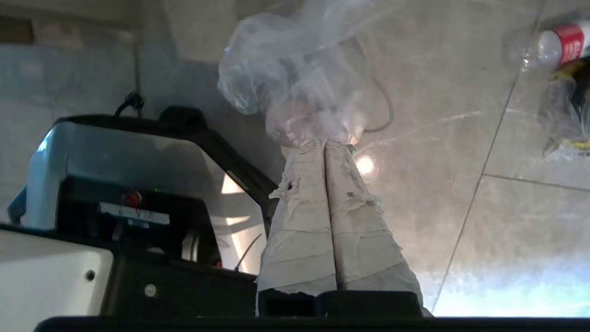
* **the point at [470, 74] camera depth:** 590 mm
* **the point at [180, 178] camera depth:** 489 mm
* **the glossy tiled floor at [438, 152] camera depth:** 648 mm
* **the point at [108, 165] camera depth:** 501 mm
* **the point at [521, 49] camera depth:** 563 mm
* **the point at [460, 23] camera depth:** 565 mm
